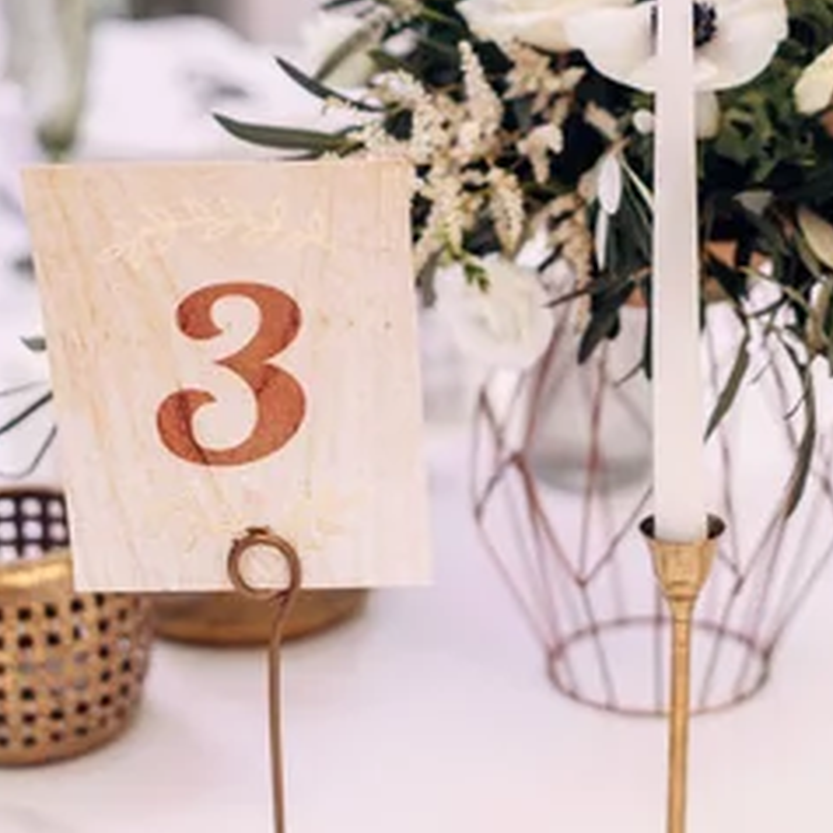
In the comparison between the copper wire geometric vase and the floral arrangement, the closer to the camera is the floral arrangement.
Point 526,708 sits 5.5 feet from the camera.
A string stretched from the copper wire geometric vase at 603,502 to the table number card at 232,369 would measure 1.5 feet.
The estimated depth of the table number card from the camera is 4.7 feet.
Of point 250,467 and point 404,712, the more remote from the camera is point 404,712.
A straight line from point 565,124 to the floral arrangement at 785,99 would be 0.3 feet long.
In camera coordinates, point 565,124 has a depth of 5.4 feet.
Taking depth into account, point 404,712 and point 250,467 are 0.9 feet apart.
